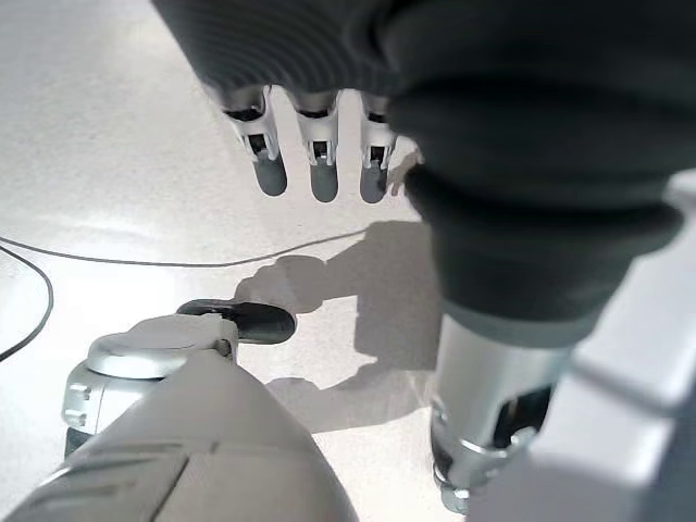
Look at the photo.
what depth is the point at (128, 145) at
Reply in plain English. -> The distance from the camera to the point at (128, 145) comes out to 56 centimetres.
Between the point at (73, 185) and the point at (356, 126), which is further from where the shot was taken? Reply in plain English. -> Checking the point at (356, 126) against the point at (73, 185), the farther from the camera turns out to be the point at (356, 126).
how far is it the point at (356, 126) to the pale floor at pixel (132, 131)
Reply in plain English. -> As the crow flies, the point at (356, 126) to the pale floor at pixel (132, 131) is 39 centimetres.
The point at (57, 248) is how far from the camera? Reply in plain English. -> By my estimate, the point at (57, 248) is 53 centimetres from the camera.
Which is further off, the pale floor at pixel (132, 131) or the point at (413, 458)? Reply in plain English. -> In terms of distance to the camera, between the pale floor at pixel (132, 131) and the point at (413, 458) the larger belongs to the point at (413, 458).
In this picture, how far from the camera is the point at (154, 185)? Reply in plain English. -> By my estimate, the point at (154, 185) is 57 centimetres from the camera.
